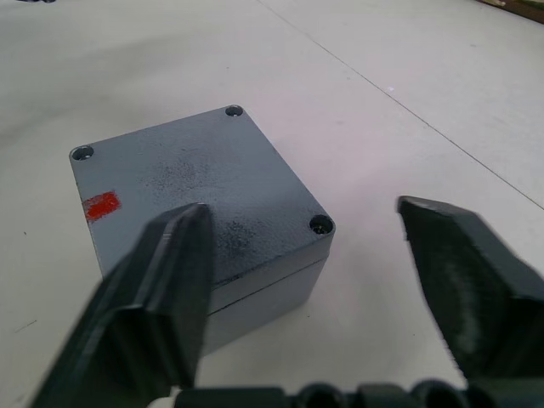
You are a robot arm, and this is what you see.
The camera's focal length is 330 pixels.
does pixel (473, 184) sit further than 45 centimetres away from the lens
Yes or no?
no

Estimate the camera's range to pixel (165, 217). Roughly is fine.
Somewhere near 9 centimetres.

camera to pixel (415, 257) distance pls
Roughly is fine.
I'd estimate 10 centimetres.

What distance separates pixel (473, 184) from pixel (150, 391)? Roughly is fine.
About 20 centimetres, straight-line.

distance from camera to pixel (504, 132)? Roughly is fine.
Close to 24 centimetres.

